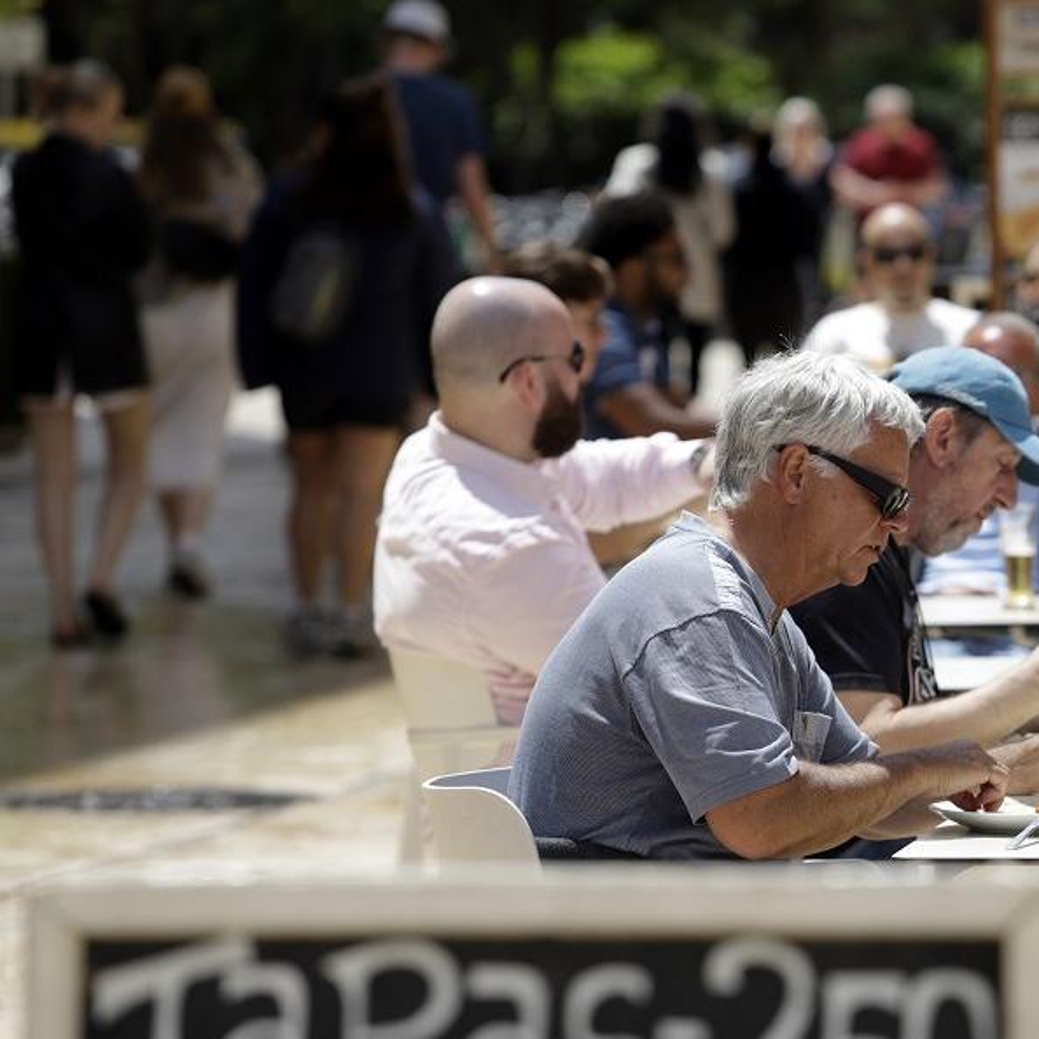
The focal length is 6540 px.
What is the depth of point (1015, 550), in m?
14.477
